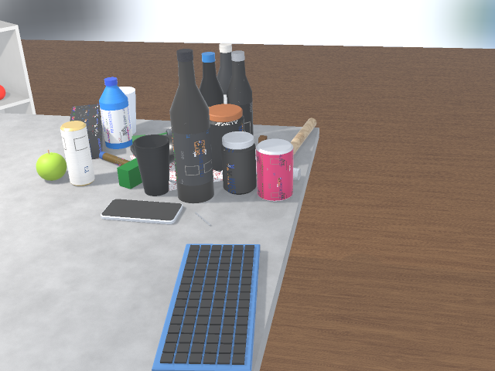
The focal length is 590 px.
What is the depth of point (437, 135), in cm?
361.9
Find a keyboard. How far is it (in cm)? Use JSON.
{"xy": [211, 311], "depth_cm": 87.3}
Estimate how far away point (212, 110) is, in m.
1.291
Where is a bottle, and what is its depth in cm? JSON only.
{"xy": [191, 136], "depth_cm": 113.2}
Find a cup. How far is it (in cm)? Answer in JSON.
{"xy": [153, 163], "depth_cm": 118.8}
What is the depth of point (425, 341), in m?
2.020
